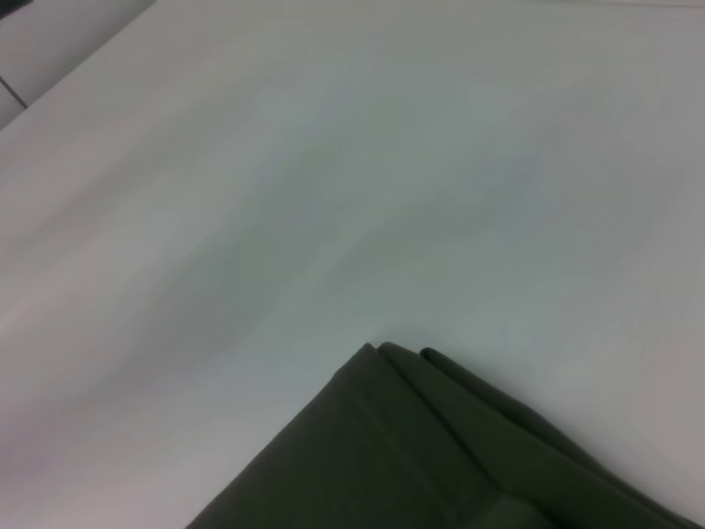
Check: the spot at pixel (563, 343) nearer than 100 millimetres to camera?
No.

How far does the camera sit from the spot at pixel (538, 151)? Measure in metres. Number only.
0.329

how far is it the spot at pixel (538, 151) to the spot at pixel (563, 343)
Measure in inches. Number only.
4.5

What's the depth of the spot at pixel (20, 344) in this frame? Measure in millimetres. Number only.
402

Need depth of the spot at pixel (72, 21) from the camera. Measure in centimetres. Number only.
70.7

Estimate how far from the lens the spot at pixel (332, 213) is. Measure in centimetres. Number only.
36.5

